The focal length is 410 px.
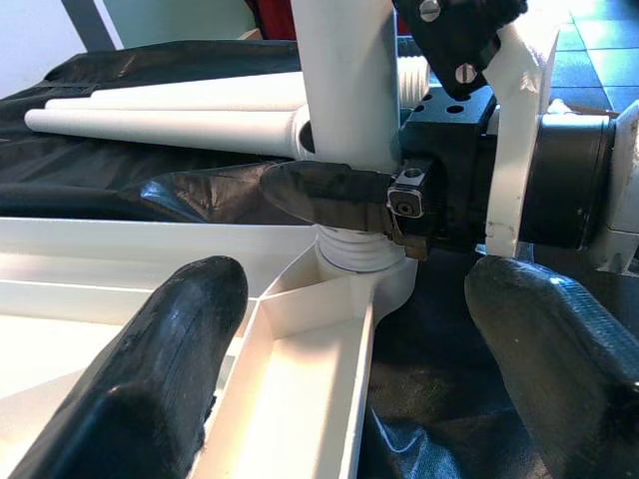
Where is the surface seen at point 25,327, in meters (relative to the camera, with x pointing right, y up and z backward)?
(-0.160, -0.048, -0.215)

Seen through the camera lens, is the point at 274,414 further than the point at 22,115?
No

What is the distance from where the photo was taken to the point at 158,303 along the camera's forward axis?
2.78 inches

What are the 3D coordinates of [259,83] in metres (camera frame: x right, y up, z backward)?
(-0.056, 0.132, -0.344)

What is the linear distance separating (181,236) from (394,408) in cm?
14.3

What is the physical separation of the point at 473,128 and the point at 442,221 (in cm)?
3.5

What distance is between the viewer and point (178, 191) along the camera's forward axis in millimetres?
270

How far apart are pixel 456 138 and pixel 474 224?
1.19 inches

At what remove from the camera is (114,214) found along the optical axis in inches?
10.34

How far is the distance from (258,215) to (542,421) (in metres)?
0.200

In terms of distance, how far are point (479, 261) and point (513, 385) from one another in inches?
1.16

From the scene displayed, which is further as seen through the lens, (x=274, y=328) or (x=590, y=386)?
(x=274, y=328)

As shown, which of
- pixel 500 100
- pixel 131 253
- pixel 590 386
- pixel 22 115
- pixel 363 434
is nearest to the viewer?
pixel 590 386

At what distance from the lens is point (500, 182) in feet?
0.398

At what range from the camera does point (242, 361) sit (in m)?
0.153

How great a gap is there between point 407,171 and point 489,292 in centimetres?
5.8

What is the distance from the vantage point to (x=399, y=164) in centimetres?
15.9

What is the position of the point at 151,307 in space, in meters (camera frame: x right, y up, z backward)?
(-0.030, -0.012, -0.070)

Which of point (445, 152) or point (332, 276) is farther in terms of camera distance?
point (332, 276)

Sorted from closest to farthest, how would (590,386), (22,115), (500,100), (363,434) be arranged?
(590,386)
(500,100)
(363,434)
(22,115)

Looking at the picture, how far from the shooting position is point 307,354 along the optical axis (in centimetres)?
17.6

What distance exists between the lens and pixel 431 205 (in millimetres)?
140

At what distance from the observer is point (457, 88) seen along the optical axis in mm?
125
